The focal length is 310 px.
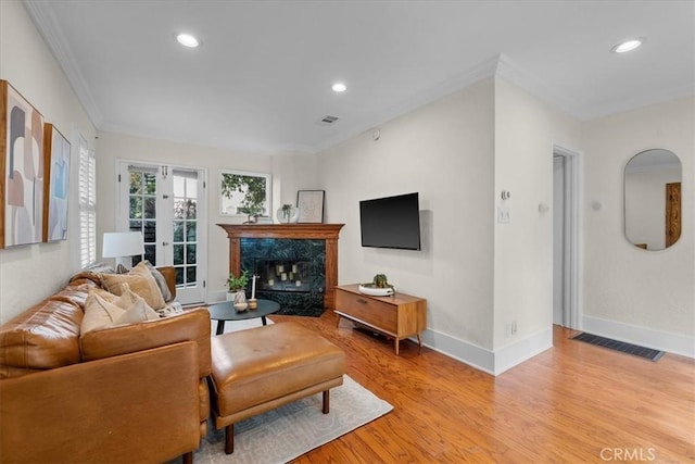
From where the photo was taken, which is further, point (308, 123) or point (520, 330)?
point (308, 123)

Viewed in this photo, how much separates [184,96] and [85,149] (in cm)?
126

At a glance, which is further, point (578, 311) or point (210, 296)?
point (210, 296)

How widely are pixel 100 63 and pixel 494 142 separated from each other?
11.1 feet

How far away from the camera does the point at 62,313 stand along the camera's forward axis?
1525mm

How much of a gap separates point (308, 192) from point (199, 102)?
2.10m

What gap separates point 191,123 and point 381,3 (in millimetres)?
3115

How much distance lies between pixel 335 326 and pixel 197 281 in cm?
240

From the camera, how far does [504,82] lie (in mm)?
2643

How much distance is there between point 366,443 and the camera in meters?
1.76

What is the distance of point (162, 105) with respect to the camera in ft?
11.4

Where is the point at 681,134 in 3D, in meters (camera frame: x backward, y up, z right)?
(-2.98, 0.95, 3.26)

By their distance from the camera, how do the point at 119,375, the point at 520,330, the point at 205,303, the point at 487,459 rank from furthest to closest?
the point at 205,303 > the point at 520,330 > the point at 487,459 > the point at 119,375

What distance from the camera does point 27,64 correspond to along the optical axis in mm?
1835

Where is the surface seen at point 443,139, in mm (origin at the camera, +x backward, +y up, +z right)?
(-2980, 901, 938)

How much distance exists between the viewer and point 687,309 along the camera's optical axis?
293 cm

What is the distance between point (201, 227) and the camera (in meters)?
4.75

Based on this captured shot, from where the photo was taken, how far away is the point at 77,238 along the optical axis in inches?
116

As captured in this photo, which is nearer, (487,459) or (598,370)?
(487,459)

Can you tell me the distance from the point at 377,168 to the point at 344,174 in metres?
0.75

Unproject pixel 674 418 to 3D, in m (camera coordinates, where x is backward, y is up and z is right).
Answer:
(-1.99, -1.22, 2.13)

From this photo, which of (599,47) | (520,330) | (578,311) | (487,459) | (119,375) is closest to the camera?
(119,375)

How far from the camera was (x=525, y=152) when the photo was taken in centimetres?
288
